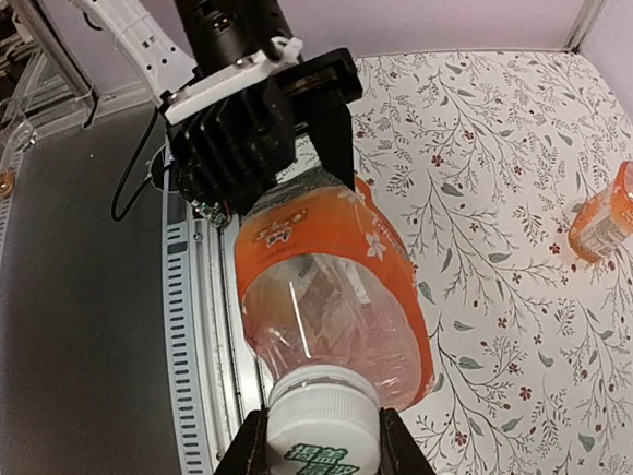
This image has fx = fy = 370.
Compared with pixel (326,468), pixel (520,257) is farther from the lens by 35.7 centimetres.
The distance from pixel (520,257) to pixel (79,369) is 60.1 centimetres.
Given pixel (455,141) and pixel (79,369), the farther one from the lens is pixel (455,141).
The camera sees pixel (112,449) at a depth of 36.5 centimetres.
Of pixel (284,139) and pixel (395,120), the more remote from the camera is pixel (395,120).
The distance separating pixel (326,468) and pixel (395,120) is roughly 51.8 centimetres.
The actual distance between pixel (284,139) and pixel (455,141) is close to 47.3 centimetres.
